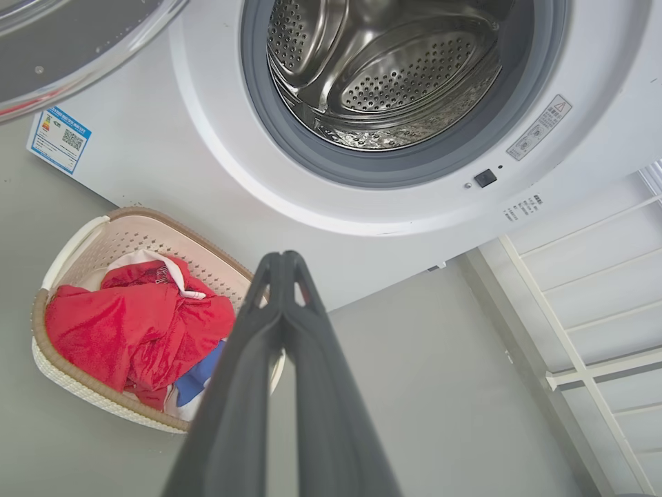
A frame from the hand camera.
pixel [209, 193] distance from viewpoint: 502 mm
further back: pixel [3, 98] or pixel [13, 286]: pixel [13, 286]
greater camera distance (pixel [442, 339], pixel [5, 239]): pixel [442, 339]
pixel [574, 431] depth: 1788 mm
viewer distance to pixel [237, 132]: 444 mm
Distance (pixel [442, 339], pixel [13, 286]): 1230 mm
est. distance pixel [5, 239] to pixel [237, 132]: 361 mm
